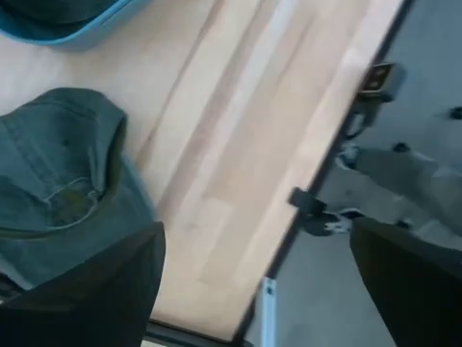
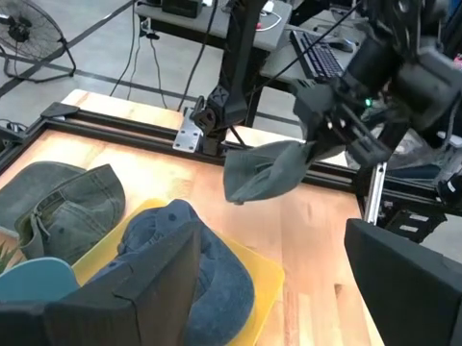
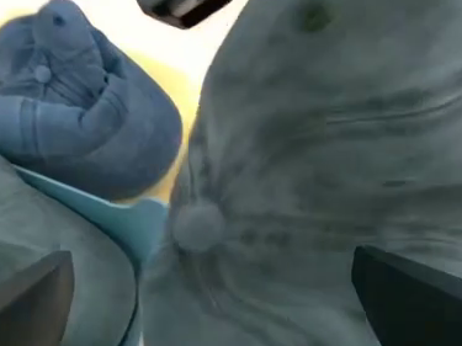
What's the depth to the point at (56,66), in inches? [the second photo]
The point at (56,66) has a depth from the camera of 104 inches.
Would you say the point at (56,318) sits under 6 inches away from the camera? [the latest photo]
yes
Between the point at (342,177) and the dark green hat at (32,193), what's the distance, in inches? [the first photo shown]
The estimated distance from the dark green hat at (32,193) to the point at (342,177) is 51 inches.
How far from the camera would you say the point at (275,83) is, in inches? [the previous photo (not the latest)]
Judging by eye, the point at (275,83) is 41 inches from the camera.
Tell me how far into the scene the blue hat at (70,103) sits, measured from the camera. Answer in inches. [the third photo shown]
The camera depth at the blue hat at (70,103) is 14 inches.
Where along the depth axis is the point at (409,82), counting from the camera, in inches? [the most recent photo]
The camera depth at the point at (409,82) is 5 inches.
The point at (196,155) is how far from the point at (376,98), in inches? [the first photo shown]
Taking depth into account, the point at (376,98) and the point at (196,155) are 10 inches apart.
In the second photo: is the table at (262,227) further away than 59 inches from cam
no
